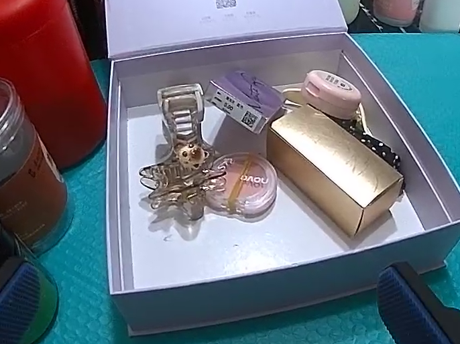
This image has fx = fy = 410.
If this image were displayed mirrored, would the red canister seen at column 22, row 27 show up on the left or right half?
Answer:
right
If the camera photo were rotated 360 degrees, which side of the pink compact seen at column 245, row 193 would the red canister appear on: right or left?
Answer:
left
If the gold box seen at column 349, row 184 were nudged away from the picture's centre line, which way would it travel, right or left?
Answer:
right
